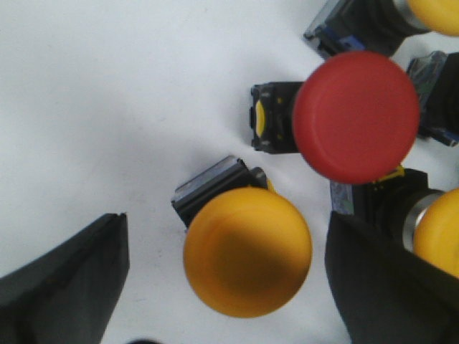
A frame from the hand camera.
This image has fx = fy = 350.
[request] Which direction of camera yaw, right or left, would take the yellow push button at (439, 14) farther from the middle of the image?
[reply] Left
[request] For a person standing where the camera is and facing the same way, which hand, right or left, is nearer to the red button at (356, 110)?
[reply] Right
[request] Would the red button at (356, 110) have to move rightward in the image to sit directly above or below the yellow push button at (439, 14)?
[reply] Yes
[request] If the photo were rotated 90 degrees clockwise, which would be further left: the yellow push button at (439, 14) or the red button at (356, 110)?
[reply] The red button
